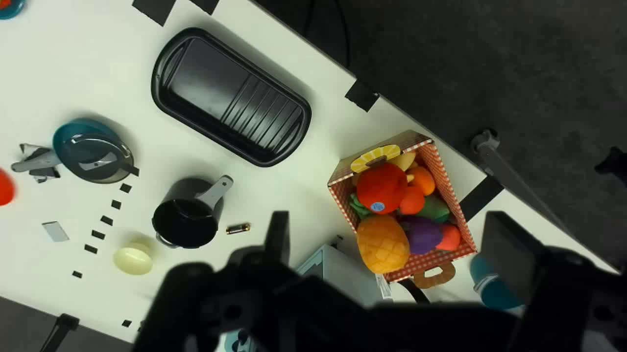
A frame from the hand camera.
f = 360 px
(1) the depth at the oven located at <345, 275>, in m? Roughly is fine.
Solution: The oven located at <345, 275> sits 0.71 metres from the camera.
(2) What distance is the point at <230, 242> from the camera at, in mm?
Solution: Looking through the camera, the point at <230, 242> is about 778 millimetres away.
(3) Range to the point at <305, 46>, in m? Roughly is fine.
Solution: The estimated depth of the point at <305, 46> from the camera is 0.56 metres.
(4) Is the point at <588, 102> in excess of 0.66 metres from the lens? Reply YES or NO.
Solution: YES
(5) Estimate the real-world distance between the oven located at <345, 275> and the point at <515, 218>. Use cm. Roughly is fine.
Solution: The direct distance between the oven located at <345, 275> and the point at <515, 218> works out to 36 centimetres.
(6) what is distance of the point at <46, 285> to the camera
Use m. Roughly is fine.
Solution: From the lens, the point at <46, 285> is about 0.85 metres away.
